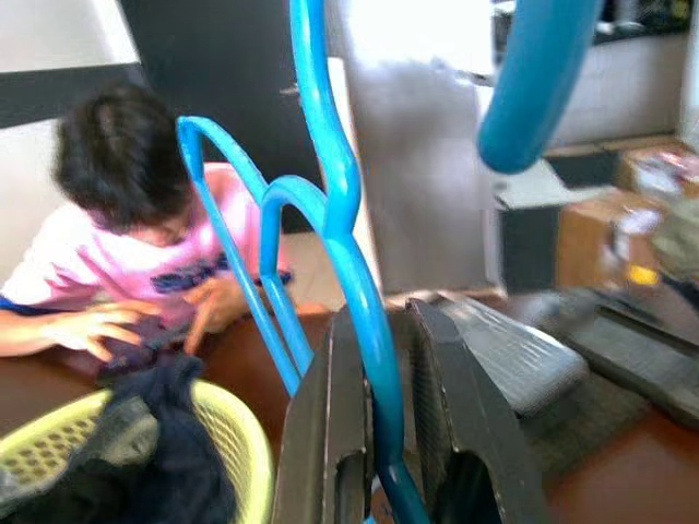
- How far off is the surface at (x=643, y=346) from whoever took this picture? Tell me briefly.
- About 42.5 cm from the camera.
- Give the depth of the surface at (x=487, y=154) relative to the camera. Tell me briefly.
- 7.7 cm or so.
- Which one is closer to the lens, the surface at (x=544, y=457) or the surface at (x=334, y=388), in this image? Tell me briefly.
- The surface at (x=334, y=388) is the nearer one.
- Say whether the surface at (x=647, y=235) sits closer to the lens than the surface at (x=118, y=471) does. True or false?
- false
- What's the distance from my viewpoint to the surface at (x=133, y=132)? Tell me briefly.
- Approximately 58.8 cm.
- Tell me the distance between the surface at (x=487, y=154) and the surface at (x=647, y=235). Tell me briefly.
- 153.5 cm or so.
